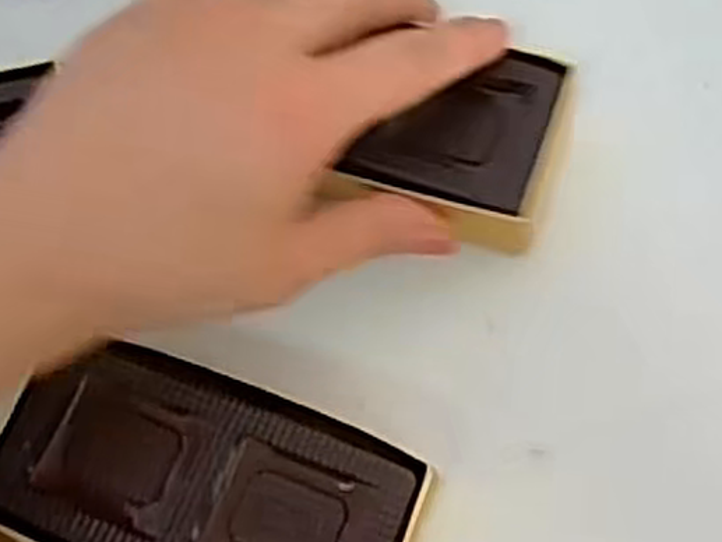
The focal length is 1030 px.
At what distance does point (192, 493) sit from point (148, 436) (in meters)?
0.020

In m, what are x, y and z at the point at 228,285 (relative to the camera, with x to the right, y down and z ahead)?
(-0.033, 0.003, 0.271)

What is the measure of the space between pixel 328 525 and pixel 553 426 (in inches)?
2.80

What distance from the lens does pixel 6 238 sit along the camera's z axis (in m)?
0.258

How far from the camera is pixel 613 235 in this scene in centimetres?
31.8

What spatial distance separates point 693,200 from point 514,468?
100 millimetres

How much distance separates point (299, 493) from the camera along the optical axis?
0.961ft

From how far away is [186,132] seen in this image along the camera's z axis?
0.857ft

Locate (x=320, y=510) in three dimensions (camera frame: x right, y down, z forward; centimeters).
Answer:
(-1.0, 6.4, 29.1)

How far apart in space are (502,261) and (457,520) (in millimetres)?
77

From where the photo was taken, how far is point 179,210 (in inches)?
10.32

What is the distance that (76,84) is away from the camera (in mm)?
273

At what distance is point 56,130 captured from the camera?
26.7 cm

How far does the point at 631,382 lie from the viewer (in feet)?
1.009

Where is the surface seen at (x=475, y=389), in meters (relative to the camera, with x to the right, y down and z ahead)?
(0.035, 0.035, 0.312)

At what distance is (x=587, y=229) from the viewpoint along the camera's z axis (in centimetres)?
32.0
